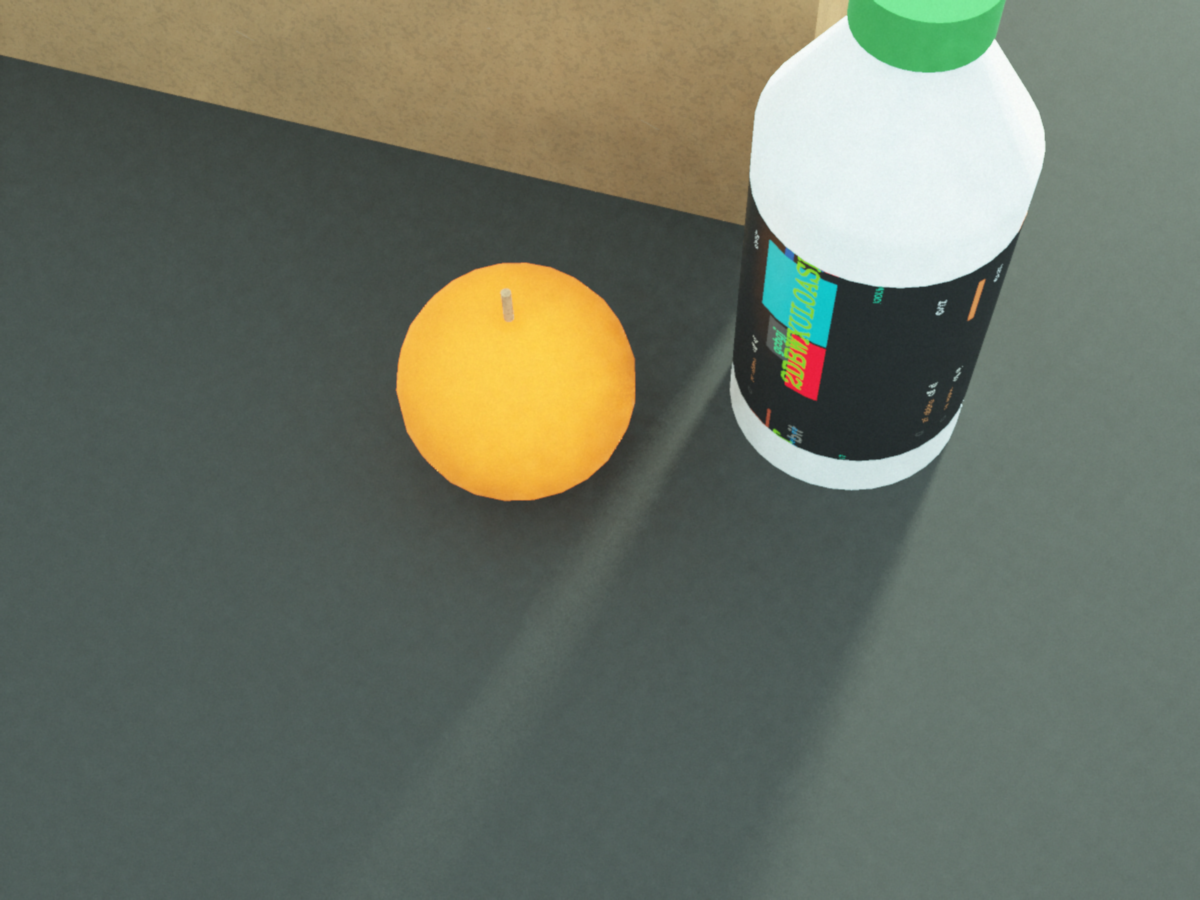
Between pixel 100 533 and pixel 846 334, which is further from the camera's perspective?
pixel 100 533

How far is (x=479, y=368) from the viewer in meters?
0.364

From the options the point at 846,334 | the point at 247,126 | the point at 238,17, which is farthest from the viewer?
the point at 247,126

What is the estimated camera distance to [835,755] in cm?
36.9

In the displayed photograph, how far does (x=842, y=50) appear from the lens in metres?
0.311

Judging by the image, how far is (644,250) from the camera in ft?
1.475

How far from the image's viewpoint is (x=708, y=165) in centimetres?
43.6

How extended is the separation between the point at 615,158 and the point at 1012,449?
0.141 meters

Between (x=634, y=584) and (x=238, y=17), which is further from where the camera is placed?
(x=238, y=17)

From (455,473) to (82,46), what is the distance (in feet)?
0.685

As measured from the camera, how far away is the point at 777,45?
390mm

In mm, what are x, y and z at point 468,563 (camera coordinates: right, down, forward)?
(-34, 30, 398)

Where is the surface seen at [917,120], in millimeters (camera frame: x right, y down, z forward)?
(64, -66, 306)

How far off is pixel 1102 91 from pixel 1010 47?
33mm

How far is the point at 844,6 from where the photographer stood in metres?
0.440

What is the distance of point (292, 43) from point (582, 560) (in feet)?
0.584

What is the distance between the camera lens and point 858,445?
1.270ft

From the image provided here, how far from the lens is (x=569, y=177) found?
460 mm

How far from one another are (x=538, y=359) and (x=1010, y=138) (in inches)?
4.68

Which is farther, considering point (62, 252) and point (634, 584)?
point (62, 252)

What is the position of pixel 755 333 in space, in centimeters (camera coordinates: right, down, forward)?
(3.8, -2.9, 37.5)

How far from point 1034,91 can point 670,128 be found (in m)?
0.129

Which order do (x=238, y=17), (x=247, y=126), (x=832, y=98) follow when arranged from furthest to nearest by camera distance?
(x=247, y=126), (x=238, y=17), (x=832, y=98)
